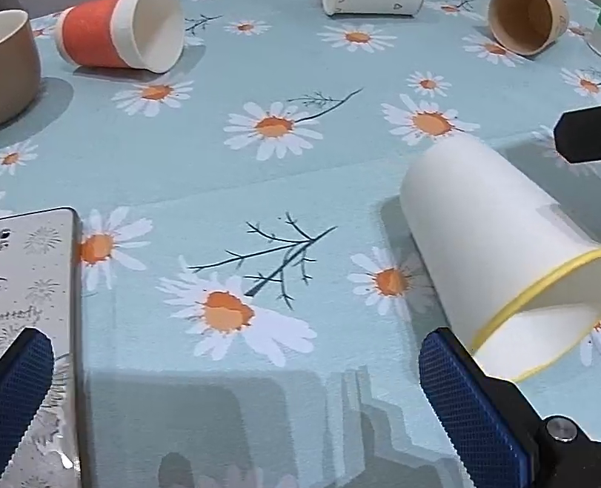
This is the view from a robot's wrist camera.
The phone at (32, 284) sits 18.2 centimeters from the camera.
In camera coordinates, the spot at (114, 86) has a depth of 31.5 centimeters.
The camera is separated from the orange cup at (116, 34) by 27.9 centimeters.
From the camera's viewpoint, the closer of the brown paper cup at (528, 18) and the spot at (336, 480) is the spot at (336, 480).
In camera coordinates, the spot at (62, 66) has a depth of 34.1 centimeters.
